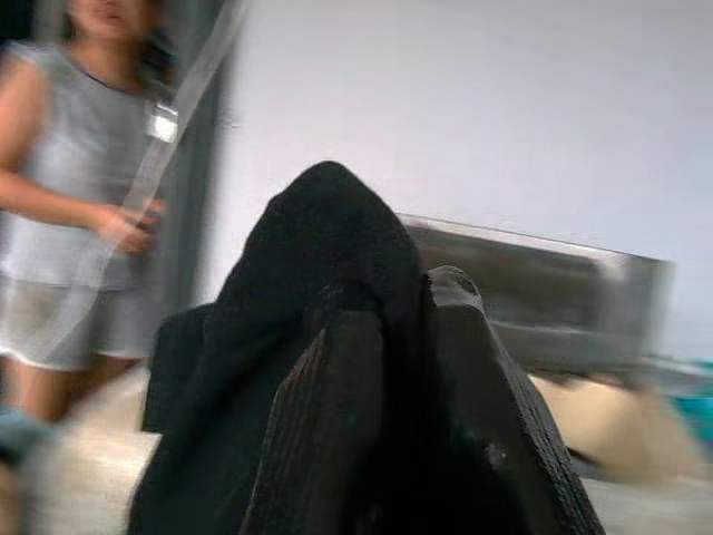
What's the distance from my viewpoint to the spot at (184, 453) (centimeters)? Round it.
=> 11 centimeters
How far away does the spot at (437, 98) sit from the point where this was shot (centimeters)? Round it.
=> 85 centimeters
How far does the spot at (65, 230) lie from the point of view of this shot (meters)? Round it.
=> 1.00 meters
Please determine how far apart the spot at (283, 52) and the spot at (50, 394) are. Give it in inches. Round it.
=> 36 inches
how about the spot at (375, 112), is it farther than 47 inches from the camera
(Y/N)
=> N
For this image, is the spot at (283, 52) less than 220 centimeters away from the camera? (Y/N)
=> Y
